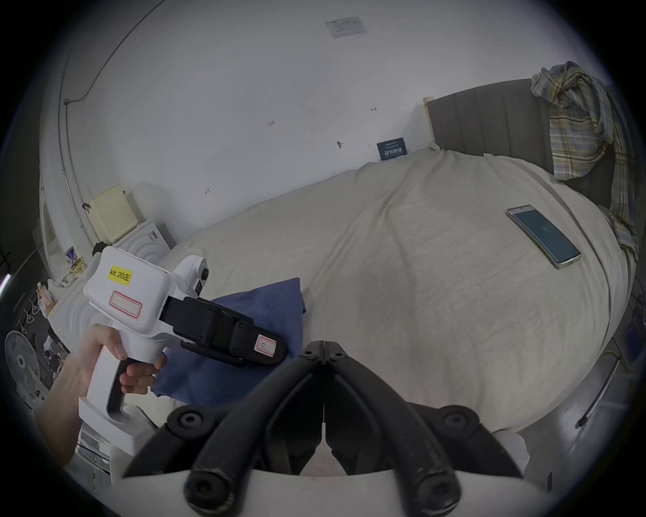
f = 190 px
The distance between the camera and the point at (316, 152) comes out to 106.4 cm.
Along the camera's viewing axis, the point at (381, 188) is 54.4 cm out.
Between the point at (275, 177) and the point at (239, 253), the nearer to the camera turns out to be the point at (239, 253).
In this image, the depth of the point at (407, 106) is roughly 85.7 cm.
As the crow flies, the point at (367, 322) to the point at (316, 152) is 112.3 cm.
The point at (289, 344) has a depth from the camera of 19.6 cm.
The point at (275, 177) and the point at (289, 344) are 117.4 cm apart.
